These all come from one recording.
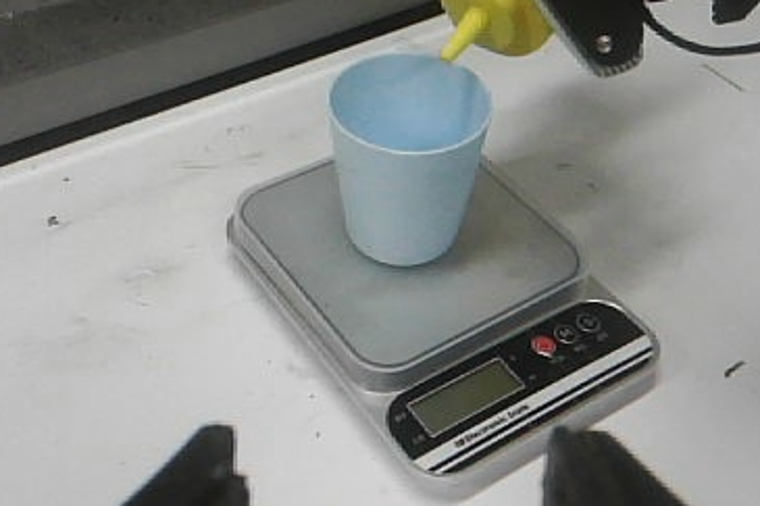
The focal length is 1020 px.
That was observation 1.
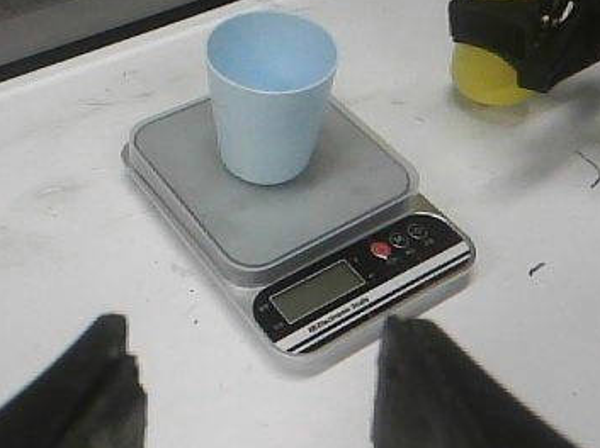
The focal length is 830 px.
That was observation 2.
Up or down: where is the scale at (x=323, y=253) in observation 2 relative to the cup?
down

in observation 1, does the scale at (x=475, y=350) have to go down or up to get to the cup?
up

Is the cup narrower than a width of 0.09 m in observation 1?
yes

